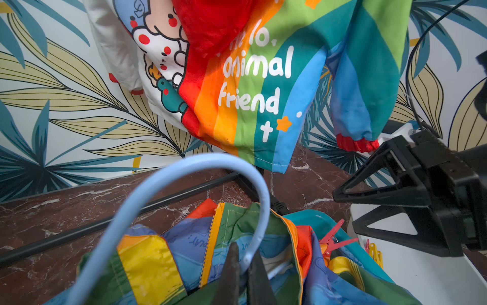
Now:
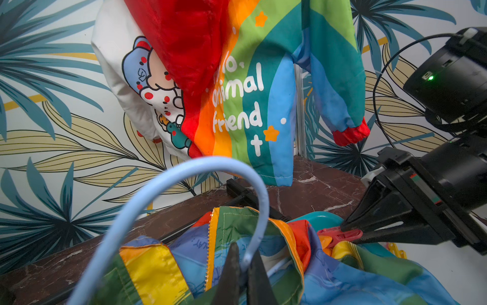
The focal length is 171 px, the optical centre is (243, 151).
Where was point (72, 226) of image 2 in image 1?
[46, 172]
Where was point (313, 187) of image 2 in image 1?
[306, 175]
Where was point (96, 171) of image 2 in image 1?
[77, 116]
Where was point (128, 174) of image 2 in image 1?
[115, 126]
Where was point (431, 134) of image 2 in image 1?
hidden
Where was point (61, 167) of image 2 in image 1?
[33, 104]
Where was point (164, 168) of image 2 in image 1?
[157, 128]
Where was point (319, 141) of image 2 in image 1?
[317, 131]
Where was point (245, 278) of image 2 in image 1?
on the gripper
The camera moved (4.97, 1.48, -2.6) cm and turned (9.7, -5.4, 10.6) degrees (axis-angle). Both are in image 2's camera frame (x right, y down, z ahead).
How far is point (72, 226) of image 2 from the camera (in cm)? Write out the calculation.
In image 1: (46, 172)
Lens distortion: small, but non-square pixels can throw off triangulation
Depth by eye ≈ 50.0 cm
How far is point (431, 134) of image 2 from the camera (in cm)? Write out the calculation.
In image 1: hidden, so can't triangulate
Depth by eye ≈ 43.6 cm
